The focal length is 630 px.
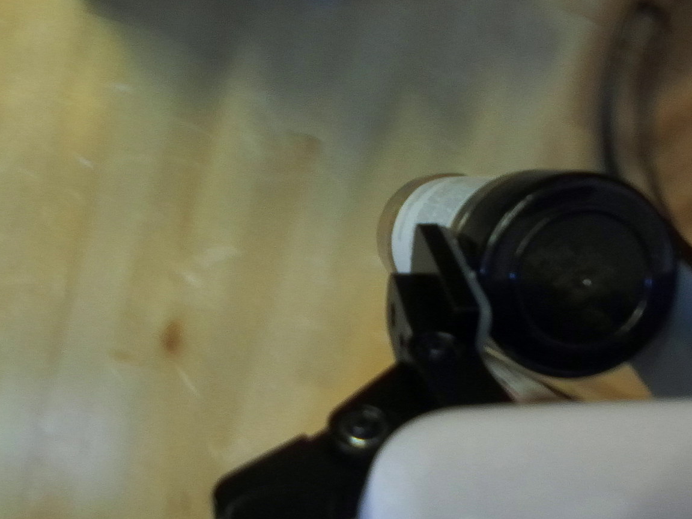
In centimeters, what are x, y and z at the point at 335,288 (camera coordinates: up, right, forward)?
(-1.8, -0.7, 38.5)

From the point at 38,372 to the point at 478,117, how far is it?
0.983 ft

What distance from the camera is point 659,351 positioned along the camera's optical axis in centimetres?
14.5

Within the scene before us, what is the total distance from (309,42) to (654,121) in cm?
20.3

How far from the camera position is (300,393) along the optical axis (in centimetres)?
39.6

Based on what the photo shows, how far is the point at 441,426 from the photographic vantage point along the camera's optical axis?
0.094 meters

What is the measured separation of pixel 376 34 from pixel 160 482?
300mm

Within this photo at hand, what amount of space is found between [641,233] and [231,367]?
28.3cm

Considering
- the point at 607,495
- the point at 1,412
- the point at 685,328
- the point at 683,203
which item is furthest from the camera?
the point at 683,203

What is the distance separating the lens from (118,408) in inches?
14.61

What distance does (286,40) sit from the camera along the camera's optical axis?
0.345 m

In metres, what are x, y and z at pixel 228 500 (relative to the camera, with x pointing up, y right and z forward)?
(-0.039, -0.019, 0.100)

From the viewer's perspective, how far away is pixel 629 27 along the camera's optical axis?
37.0 cm

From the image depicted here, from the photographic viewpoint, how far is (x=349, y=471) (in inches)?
4.18

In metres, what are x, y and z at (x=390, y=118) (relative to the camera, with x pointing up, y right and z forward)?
(0.082, 0.025, 0.369)

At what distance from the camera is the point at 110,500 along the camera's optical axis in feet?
1.259

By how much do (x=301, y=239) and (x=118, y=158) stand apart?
114mm

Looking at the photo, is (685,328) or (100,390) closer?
(685,328)

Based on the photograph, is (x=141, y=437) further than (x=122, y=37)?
Yes

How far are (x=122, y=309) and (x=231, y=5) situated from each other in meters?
0.181

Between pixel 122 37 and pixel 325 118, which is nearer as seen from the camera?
pixel 122 37

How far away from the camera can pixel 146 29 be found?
0.327m

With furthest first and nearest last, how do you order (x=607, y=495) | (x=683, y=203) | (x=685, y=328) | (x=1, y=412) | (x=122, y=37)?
(x=683, y=203) > (x=1, y=412) > (x=122, y=37) > (x=685, y=328) > (x=607, y=495)
